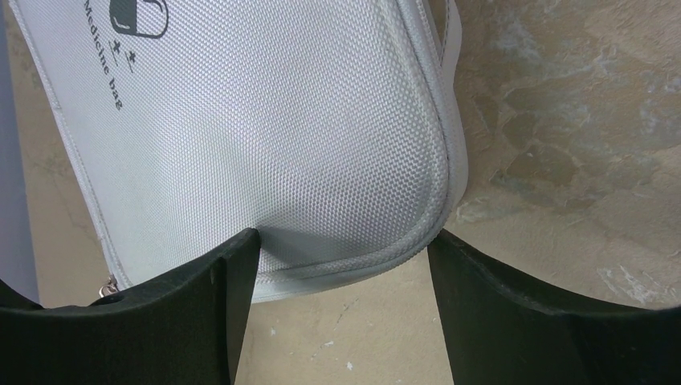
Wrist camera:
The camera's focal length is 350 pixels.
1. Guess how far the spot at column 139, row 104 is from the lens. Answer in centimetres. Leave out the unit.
15.6
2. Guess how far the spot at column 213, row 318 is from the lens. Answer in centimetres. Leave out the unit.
9.6
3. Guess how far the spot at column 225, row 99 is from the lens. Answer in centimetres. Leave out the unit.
13.1
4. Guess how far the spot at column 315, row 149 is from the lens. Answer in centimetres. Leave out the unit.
12.1
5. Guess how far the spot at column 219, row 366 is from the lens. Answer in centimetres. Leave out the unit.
10.1
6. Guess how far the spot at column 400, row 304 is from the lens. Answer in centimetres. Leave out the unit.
22.9
